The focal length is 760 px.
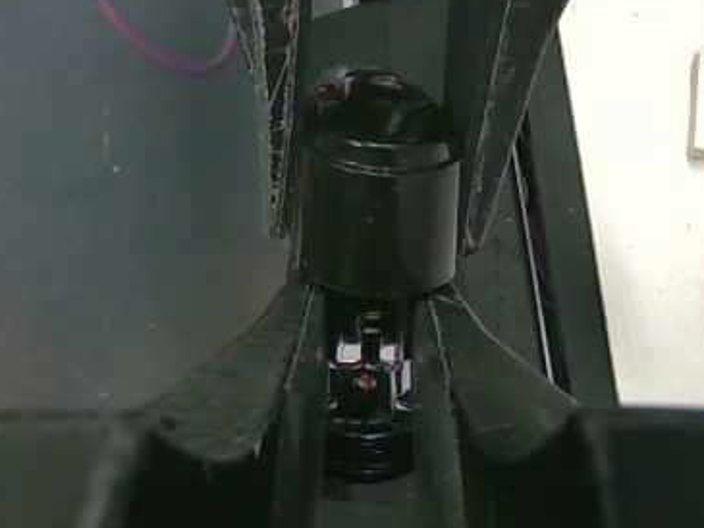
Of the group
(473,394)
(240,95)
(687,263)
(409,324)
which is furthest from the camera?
(240,95)

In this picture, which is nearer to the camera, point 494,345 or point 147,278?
point 494,345

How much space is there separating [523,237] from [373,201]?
0.960 feet

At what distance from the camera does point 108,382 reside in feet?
1.639

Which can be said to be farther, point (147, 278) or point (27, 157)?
point (27, 157)

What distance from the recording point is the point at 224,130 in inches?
19.32

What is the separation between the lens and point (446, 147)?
0.125m

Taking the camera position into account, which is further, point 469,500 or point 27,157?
point 27,157

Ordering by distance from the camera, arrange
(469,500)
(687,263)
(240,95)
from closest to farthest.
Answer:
(469,500)
(687,263)
(240,95)

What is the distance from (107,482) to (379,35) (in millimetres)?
442

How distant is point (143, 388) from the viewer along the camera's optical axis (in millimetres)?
488

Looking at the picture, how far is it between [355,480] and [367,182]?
52 mm

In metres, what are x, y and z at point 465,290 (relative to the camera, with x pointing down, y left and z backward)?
(0.014, -0.061, -0.408)

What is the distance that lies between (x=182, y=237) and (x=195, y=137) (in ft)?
0.219

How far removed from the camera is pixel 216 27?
0.506 metres

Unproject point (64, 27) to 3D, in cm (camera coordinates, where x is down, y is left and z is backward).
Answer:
(-17.8, 21.7, -56.7)

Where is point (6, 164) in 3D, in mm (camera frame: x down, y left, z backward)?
(-74, 256, -570)

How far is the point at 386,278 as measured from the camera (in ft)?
0.414

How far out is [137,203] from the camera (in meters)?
0.512

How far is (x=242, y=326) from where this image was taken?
464 millimetres

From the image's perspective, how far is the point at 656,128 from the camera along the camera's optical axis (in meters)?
0.375

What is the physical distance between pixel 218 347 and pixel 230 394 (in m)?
0.390

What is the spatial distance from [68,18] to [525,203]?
381mm
